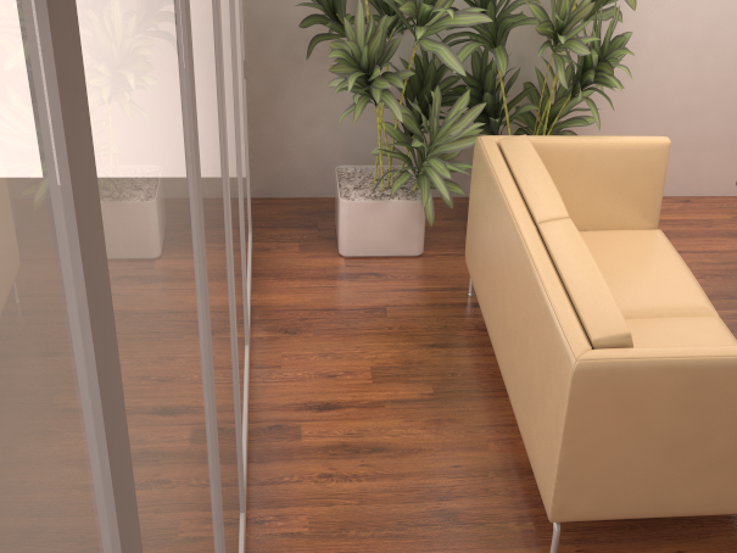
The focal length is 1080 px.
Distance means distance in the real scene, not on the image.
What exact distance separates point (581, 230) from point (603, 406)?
1.71 meters

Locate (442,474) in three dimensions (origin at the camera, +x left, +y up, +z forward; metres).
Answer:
(-0.27, -0.73, 3.90)

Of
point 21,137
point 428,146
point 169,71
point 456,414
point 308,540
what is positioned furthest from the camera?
point 428,146

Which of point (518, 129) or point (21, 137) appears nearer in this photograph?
point (21, 137)

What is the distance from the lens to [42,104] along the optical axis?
681 mm

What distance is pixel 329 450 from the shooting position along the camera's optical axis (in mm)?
4015

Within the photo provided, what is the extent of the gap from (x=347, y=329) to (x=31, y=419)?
4.15 m

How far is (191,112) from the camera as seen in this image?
1.78m

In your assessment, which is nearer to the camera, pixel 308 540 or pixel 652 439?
pixel 652 439

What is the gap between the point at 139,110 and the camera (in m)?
1.16

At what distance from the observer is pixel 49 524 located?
657 mm

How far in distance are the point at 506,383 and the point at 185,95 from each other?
257 cm

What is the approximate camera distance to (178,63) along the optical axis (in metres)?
1.63

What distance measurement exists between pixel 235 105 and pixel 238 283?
65cm

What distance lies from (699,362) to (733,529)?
85cm

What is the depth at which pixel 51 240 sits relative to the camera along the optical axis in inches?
27.4

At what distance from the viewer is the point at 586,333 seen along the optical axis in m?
3.30

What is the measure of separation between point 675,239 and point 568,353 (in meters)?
2.67

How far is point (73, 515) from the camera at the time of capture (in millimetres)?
733

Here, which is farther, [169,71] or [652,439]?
[652,439]

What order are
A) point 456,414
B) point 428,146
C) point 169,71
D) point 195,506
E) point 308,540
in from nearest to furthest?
point 169,71 → point 195,506 → point 308,540 → point 456,414 → point 428,146

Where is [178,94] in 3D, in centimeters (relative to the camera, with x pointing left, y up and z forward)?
(28, 27, 162)

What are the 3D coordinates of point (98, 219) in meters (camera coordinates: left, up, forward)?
(0.20, 0.04, 0.83)
